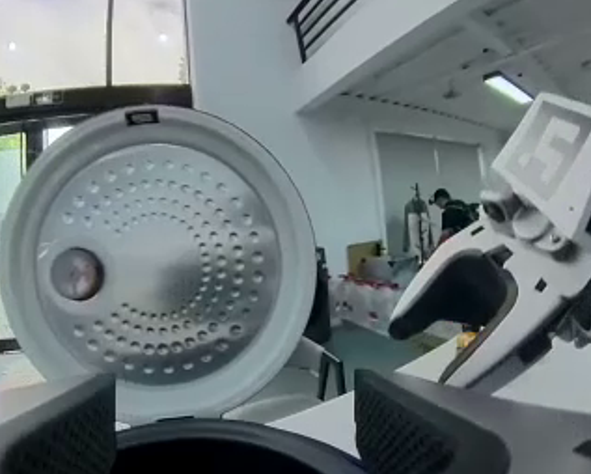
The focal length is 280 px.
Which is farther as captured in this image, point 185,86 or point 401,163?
point 401,163

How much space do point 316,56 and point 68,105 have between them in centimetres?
308.4

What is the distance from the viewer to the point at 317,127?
3.87 meters

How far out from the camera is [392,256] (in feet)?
13.30

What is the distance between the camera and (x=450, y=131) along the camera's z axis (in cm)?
527.2

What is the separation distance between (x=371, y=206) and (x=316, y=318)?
2323mm

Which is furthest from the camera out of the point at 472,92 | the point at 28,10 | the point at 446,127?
the point at 446,127

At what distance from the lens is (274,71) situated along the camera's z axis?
11.642 feet

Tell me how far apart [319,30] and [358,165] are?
6.371 feet

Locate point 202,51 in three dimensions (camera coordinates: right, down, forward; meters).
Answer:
(-1.105, -2.384, 3.111)

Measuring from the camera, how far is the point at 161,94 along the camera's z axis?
312.3 centimetres

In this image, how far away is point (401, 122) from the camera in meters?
4.66

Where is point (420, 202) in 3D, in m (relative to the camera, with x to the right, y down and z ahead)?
(2.081, -0.568, 4.654)

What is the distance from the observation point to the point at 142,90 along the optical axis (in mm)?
3013

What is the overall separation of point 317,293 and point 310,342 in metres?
1.51

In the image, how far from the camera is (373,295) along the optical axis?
3008mm

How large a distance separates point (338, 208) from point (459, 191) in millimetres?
3119

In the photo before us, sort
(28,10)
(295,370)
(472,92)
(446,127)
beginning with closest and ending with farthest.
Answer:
1. (295,370)
2. (28,10)
3. (472,92)
4. (446,127)

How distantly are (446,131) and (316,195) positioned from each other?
3347 mm

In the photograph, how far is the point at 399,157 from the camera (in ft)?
15.33

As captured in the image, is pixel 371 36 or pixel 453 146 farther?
pixel 453 146

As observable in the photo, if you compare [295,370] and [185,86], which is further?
[185,86]

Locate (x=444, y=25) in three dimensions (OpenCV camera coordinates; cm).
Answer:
(132.4, -176.4, 202.0)
